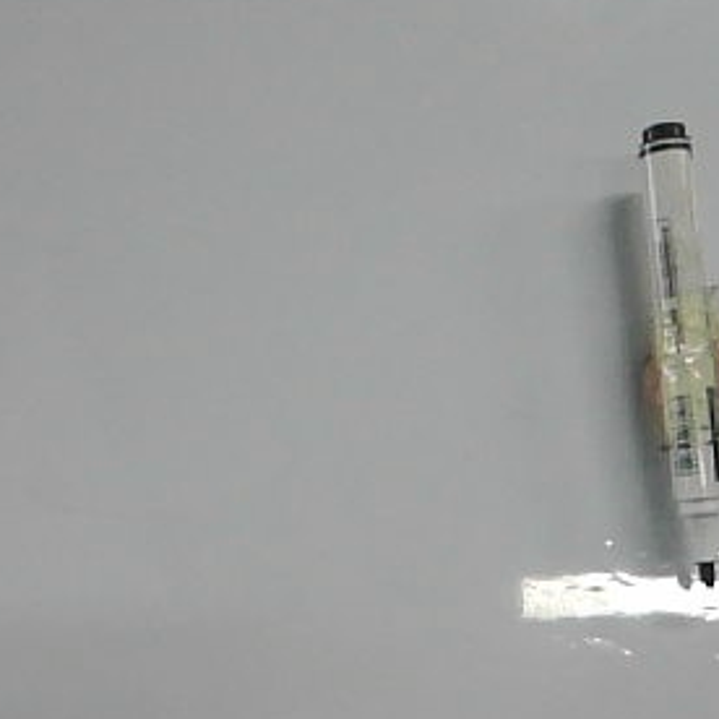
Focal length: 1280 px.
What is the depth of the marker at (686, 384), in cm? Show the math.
True size ≈ 13.4 cm
Edges: (647, 128), (716, 571)
Apparent size = sqrt((716 - 647)^2 + (571 - 128)^2) = 448 px
Depth = focal length * true size / apparent size = 1280 * 13.4 / 448 = 38.3 cm
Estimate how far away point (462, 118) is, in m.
0.408
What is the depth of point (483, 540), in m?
0.396
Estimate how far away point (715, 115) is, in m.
0.403
